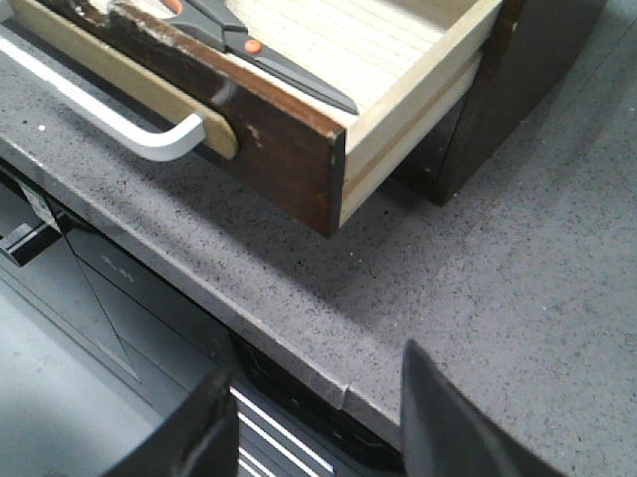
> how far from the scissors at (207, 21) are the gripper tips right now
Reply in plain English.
Something like 30.3 cm.
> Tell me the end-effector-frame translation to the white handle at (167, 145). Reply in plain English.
Move the gripper 7.4 cm left, 2.7 cm up and 17.0 cm forward.
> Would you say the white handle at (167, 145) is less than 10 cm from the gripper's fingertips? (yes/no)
no
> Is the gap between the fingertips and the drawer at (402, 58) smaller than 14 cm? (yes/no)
no
